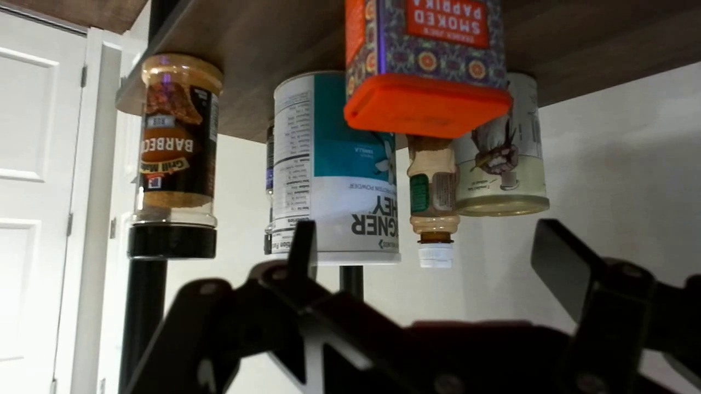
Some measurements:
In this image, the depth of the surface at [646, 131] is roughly 39.5 cm.
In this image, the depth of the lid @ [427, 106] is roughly 16.3 cm.
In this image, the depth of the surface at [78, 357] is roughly 192.0 cm.
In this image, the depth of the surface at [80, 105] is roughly 208.4 cm.
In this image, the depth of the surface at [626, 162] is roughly 40.6 cm.
